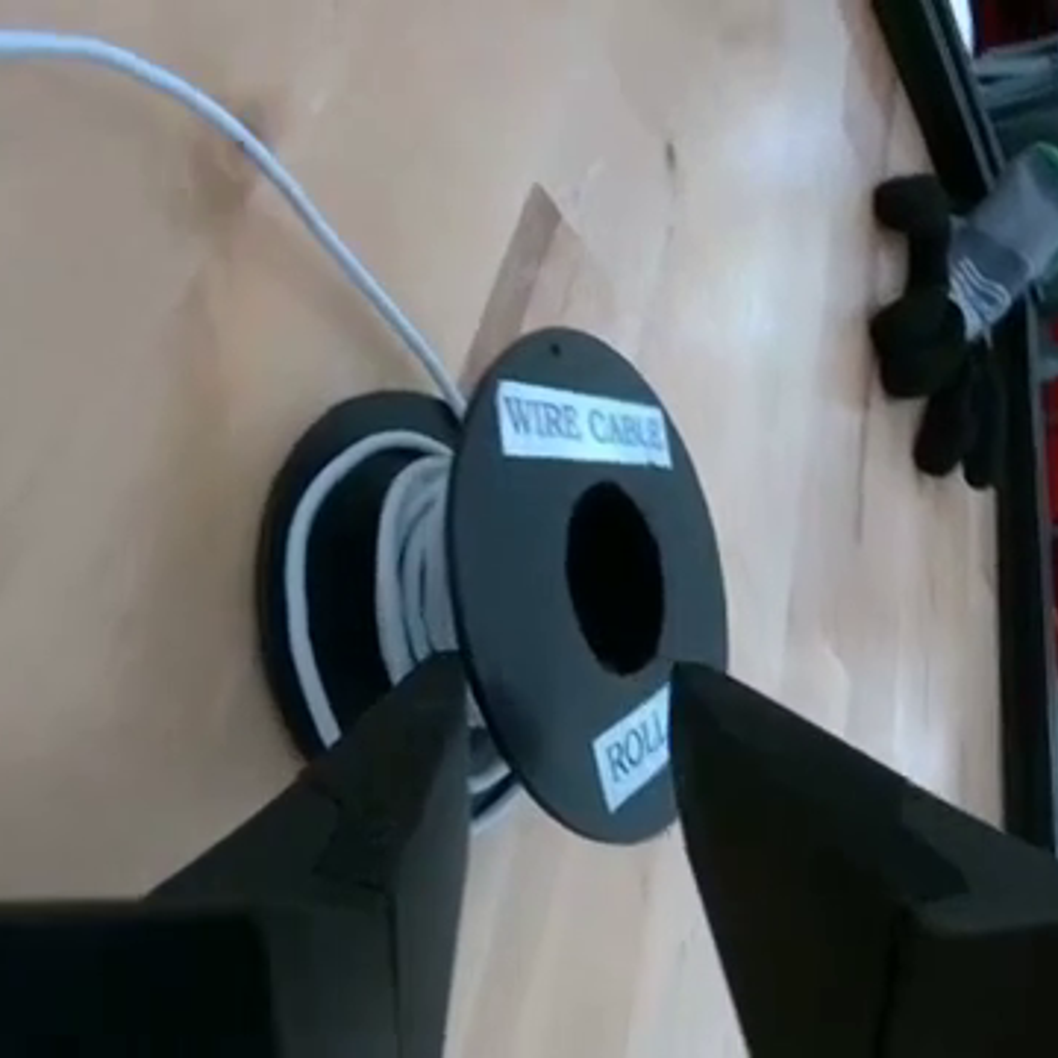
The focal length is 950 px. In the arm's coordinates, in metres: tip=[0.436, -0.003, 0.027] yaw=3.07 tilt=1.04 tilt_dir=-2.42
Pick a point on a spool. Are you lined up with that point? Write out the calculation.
Spool: pixel (527, 548)
Going straight down, the gripper lands at: (575, 695)
Error right in the picture ≈ -0.010 m
Error up in the picture ≈ 0.015 m
Picture right, in the arm's axes = (cos(yaw), sin(yaw)) = (cos(3.07), sin(3.07)) = (-0.997, 0.072)
Picture up, in the arm's axes = (-sin(yaw), cos(yaw)) = (-0.072, -0.997)
Move = error right × picture right + error up × picture up = -0.010 × (-0.997, 0.072) + 0.015 × (-0.072, -0.997) = (0.009, -0.016) m
New position = tip + move = (0.436, -0.003) + (0.009, -0.016) = (0.445, -0.019) m
Distance to move = √(0.009² + (-0.016)²) = 0.018 m
Lined up (within 0.02 m)? 0.018 < 0.02, so yes
